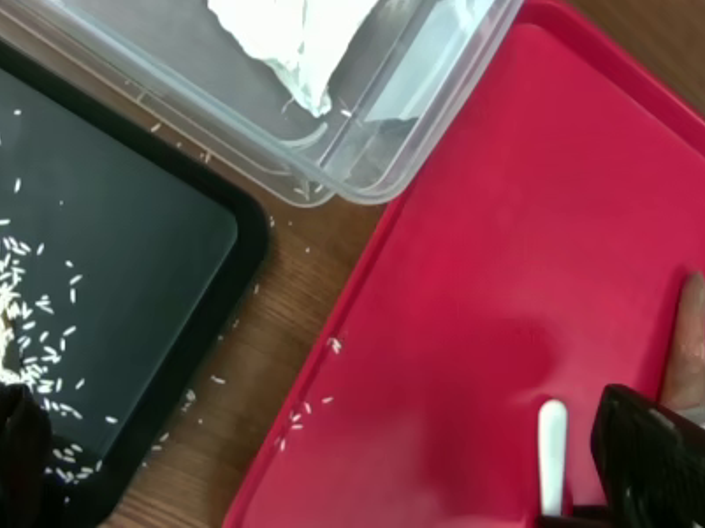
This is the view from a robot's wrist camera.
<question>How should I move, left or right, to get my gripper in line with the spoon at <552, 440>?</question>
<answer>right</answer>
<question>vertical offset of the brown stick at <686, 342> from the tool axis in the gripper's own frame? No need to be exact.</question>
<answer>down by 186 mm</answer>
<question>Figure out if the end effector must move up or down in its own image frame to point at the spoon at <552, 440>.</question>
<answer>down</answer>
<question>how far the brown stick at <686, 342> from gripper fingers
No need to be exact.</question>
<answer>404 mm</answer>
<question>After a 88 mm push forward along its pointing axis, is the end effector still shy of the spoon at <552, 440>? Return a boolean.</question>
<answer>true</answer>
